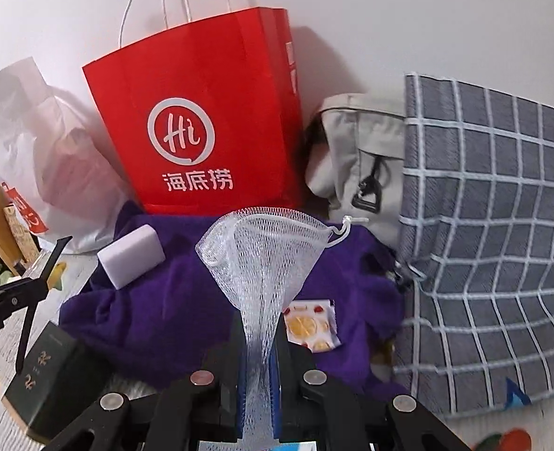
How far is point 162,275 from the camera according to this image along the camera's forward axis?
0.343 m

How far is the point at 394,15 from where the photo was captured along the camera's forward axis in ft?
0.897

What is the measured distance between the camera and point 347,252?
312 mm

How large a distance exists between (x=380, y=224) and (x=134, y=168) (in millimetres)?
315

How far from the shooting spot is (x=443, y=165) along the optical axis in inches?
8.28

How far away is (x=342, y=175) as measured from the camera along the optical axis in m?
0.321

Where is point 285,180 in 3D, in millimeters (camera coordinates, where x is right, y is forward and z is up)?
(10, 322, 51)

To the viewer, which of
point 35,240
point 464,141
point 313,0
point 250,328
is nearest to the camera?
point 250,328

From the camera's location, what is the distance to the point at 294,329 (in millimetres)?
261

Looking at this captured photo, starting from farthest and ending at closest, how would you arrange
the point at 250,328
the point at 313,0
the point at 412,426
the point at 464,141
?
the point at 313,0
the point at 464,141
the point at 250,328
the point at 412,426

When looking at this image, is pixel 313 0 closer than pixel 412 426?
No

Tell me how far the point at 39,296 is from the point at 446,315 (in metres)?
0.365

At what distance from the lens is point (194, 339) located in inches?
10.57

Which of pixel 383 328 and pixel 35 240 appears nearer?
pixel 383 328

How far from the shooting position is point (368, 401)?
0.068 meters

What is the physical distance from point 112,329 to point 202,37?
0.326 m

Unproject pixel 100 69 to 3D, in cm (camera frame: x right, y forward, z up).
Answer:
(-20.1, 25.7, 18.7)

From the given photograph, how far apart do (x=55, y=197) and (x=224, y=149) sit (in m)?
0.244

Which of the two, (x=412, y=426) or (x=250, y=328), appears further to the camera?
(x=250, y=328)

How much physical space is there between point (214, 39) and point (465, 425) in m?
0.416

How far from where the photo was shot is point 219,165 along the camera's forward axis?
1.046 feet

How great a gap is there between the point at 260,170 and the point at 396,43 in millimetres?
249

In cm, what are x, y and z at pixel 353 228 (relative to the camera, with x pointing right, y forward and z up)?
(8.7, 32.4, -0.2)
